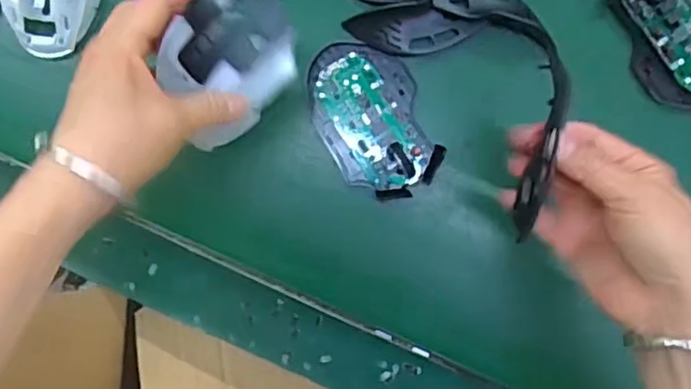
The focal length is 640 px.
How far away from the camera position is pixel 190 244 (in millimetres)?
457

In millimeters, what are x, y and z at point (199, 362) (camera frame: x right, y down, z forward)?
(-112, 129, 489)

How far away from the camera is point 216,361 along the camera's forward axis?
49.3 centimetres

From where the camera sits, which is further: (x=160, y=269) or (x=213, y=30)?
(x=160, y=269)

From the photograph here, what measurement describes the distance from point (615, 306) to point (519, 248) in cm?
16.1

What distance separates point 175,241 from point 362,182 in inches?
5.49

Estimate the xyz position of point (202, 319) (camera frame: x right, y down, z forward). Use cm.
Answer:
(-10.3, 9.0, 46.0)

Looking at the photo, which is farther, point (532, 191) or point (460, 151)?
point (460, 151)

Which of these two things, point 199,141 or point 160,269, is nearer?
point 199,141

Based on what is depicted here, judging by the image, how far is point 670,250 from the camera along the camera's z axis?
312mm

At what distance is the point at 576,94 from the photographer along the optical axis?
472 millimetres

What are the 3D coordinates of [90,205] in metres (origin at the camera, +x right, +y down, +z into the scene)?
(-0.121, 0.005, 0.302)

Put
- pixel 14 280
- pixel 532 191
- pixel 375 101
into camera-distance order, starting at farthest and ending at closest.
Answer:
pixel 375 101, pixel 532 191, pixel 14 280

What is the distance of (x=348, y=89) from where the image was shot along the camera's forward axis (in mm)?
448

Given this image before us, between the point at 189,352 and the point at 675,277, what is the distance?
343mm

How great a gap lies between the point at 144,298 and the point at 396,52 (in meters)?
0.252

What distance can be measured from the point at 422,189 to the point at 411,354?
11.9cm

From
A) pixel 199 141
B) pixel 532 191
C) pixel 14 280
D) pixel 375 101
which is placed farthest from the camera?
pixel 375 101

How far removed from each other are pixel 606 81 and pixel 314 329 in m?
0.276

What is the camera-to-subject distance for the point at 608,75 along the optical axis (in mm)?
461

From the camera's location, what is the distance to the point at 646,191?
0.322m

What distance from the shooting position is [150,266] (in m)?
0.456

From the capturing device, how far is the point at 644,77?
453 mm
